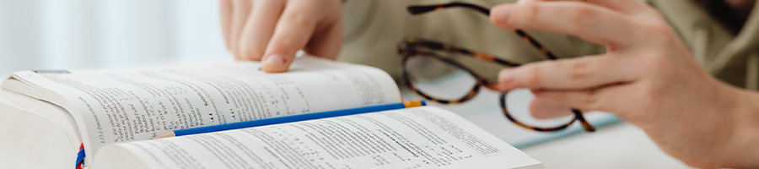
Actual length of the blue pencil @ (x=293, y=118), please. 15.4 cm
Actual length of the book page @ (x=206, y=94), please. 22.2 cm
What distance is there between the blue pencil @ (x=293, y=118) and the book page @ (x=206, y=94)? 5.2 cm
